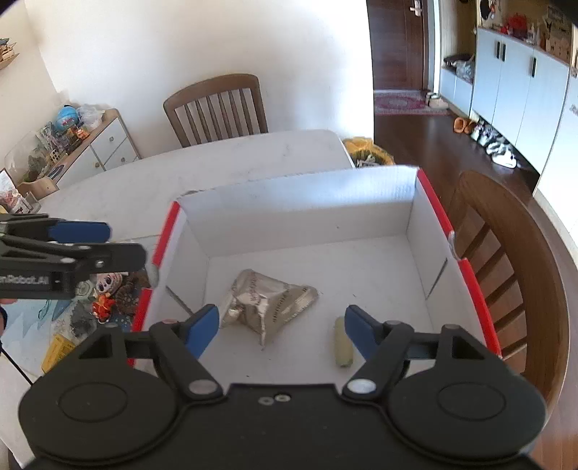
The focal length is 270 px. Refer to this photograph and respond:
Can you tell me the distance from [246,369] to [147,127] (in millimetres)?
1384

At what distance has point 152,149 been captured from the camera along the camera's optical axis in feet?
4.266

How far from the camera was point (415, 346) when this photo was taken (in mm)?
80

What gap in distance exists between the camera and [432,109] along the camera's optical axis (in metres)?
2.075

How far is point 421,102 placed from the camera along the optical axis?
7.171 ft

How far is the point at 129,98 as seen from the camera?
104.9 cm

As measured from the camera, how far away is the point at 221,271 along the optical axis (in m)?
0.347

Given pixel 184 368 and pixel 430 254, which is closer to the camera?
pixel 184 368

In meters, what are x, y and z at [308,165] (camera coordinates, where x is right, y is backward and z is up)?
(0.044, -0.469, 0.146)

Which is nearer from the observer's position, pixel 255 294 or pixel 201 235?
pixel 255 294

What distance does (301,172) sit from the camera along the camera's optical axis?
0.458 m

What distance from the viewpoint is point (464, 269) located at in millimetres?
177

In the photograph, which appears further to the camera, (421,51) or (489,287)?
(421,51)

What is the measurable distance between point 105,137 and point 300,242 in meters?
1.219

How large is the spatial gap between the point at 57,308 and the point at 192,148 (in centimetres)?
47.4

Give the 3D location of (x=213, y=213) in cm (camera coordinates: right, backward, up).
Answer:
(-8.3, -30.7, 3.9)

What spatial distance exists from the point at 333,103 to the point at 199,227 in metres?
1.113

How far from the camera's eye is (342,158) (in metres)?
0.466

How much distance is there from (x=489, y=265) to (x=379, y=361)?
1.479 ft

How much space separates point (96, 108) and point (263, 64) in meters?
0.922

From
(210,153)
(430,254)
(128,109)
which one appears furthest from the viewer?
(128,109)

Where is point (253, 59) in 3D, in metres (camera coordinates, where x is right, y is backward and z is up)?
(-0.136, -0.973, 0.827)

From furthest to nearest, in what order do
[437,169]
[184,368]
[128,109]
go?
[437,169]
[128,109]
[184,368]
